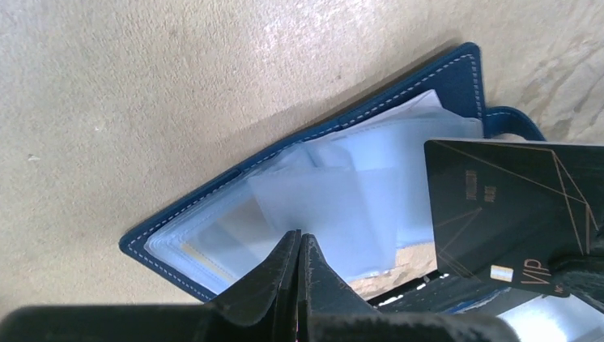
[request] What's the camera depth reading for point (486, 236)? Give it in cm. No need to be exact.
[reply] around 13 cm
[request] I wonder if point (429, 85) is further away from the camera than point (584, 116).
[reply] nope
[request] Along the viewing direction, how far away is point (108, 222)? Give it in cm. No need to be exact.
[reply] around 14 cm
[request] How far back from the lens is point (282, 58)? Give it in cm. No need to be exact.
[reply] around 12 cm
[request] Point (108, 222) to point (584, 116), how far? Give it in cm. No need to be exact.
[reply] around 24 cm
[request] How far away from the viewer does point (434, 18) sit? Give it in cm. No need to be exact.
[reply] around 12 cm
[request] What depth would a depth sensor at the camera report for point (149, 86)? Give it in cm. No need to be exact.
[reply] around 11 cm
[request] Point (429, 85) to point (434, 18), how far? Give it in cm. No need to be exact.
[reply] around 2 cm
